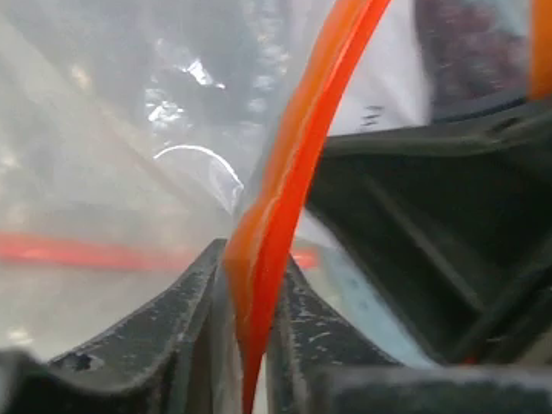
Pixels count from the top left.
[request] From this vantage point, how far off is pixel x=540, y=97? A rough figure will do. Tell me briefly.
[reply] Pixel x=540, y=97 sits 13 centimetres from the camera.
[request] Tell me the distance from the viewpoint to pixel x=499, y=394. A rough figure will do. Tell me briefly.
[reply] By my estimate, pixel x=499, y=394 is 4 centimetres from the camera.
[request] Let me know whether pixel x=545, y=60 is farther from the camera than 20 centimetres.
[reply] No.
